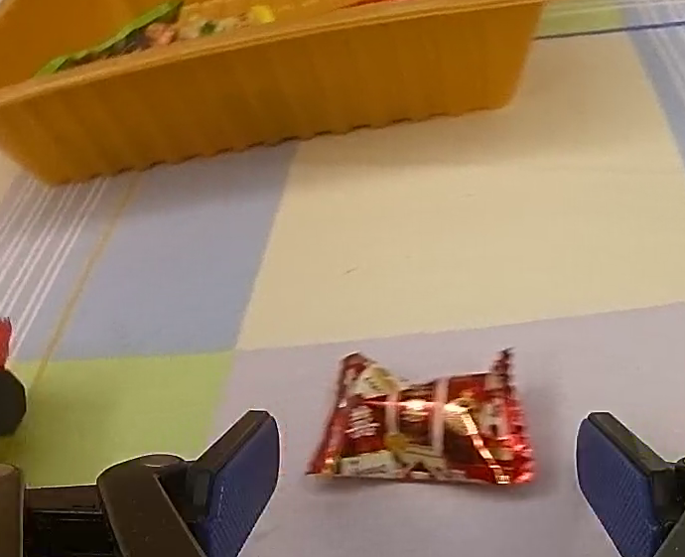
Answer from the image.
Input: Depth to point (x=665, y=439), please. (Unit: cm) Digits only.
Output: 16.8
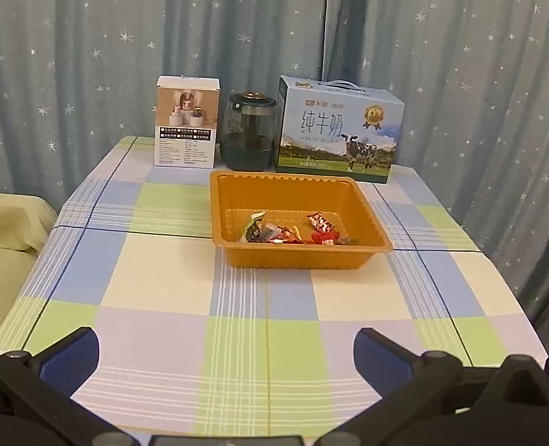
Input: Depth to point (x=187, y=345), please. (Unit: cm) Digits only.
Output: 44.5
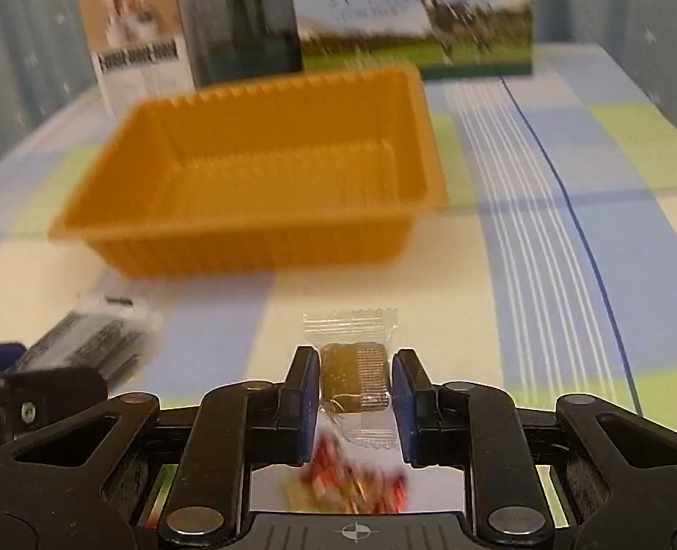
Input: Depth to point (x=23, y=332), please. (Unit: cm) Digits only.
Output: 36.7
